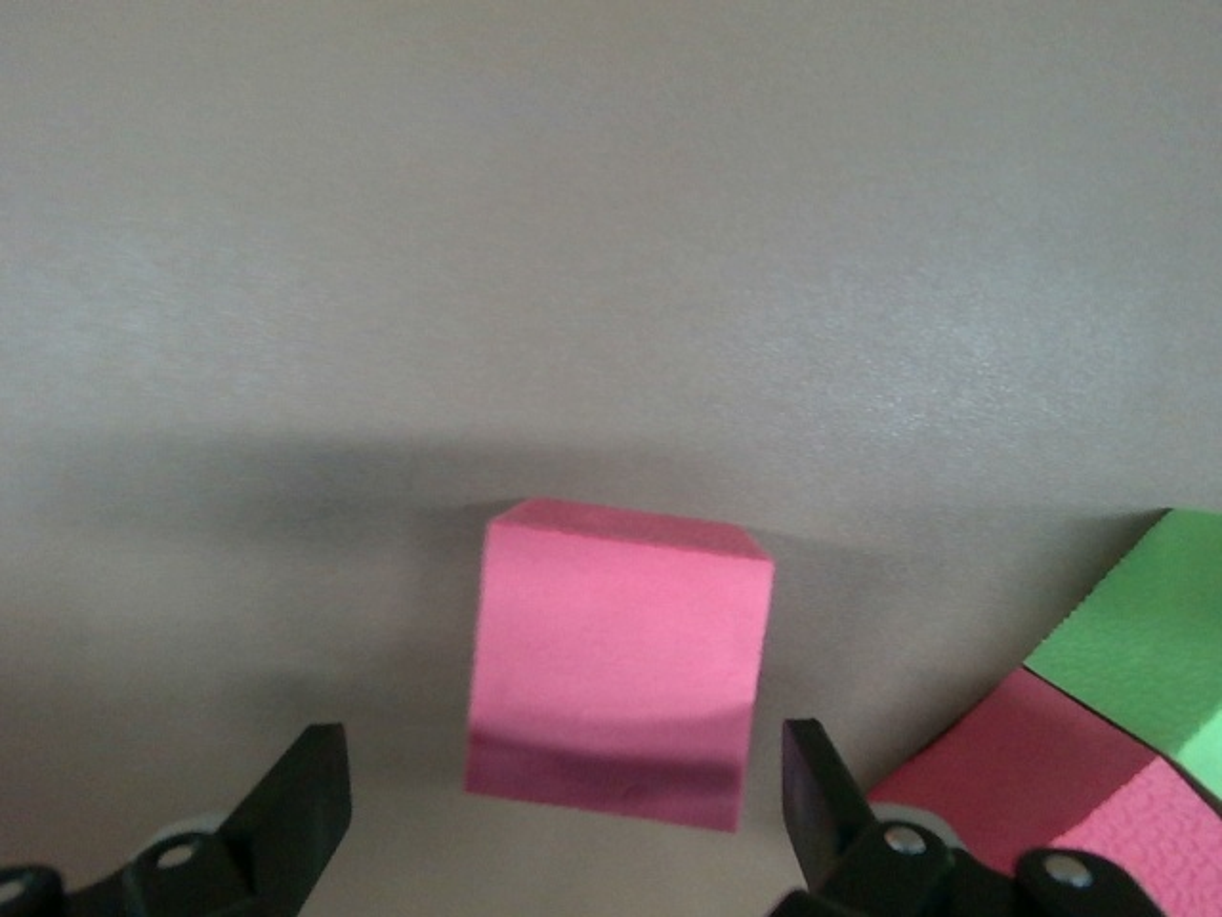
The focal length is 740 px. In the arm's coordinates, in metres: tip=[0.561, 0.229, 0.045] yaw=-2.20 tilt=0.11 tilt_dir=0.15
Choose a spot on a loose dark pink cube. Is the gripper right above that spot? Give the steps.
Loose dark pink cube: at (621, 656)
Spot straight below the gripper: (566, 730)
Error right in the picture ≈ 0.012 m
Error up in the picture ≈ 0.020 m
Picture right, in the arm's axes = (cos(yaw), sin(yaw)) = (cos(-2.20), sin(-2.20)) = (-0.589, -0.808)
Picture up, in the arm's axes = (-sin(yaw), cos(yaw)) = (0.808, -0.589)
Move = error right × picture right + error up × picture up = 0.012 × (-0.589, -0.808) + 0.020 × (0.808, -0.589) = (0.009, -0.021) m
Goal = tip + move = (0.561, 0.229) + (0.009, -0.021) = (0.570, 0.208) m
Length of the move = √(0.009² + (-0.021)²) = 0.023 m
Lined up (within 0.02 m)? 0.023 ≥ 0.02, so no
